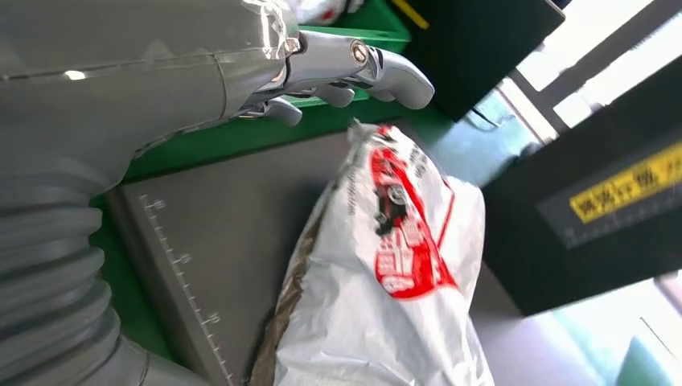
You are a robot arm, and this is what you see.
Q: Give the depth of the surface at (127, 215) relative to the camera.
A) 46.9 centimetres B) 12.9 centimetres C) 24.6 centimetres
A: C
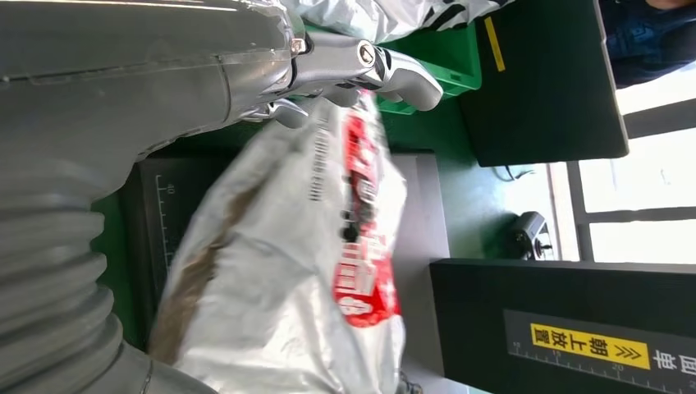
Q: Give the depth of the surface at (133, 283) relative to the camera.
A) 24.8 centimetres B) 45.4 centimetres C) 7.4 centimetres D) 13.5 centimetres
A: A
